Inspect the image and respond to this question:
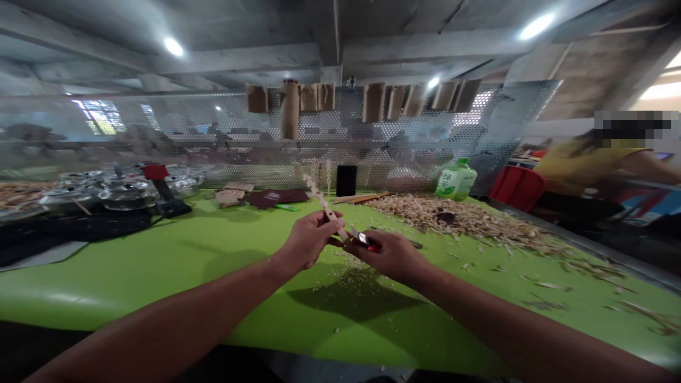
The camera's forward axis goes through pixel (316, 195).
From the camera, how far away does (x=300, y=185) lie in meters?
0.810

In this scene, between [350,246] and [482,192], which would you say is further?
[482,192]

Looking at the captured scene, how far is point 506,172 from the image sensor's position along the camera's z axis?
4.135ft

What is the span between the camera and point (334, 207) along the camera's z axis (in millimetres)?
620

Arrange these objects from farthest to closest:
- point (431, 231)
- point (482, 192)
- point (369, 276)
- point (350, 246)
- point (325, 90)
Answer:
point (482, 192)
point (325, 90)
point (431, 231)
point (369, 276)
point (350, 246)

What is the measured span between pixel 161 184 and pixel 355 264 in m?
0.629

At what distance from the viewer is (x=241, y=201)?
651 mm

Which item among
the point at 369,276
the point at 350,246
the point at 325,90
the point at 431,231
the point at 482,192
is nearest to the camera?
the point at 350,246

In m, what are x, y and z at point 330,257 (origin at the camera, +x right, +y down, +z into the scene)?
(0.031, 0.179, 0.365)

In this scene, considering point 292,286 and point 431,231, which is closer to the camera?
point 292,286

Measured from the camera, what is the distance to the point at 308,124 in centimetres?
557.8

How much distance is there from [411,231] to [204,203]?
73.5cm

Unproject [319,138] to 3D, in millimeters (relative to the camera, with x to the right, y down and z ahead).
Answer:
(114, -2345, 5324)

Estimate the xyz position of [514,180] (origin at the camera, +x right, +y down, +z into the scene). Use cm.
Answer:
(143.0, -12.7, 121.2)

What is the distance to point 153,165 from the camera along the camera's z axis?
0.489 meters

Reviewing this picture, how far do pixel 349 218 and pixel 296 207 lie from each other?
0.195 m

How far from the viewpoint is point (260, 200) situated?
2.164 ft

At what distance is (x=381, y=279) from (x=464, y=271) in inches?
6.60

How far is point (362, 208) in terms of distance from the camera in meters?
0.600

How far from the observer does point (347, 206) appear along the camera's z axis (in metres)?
0.617

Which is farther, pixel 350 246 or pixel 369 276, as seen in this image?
pixel 369 276

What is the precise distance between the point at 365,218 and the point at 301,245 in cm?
33.0

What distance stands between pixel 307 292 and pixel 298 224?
0.149 metres
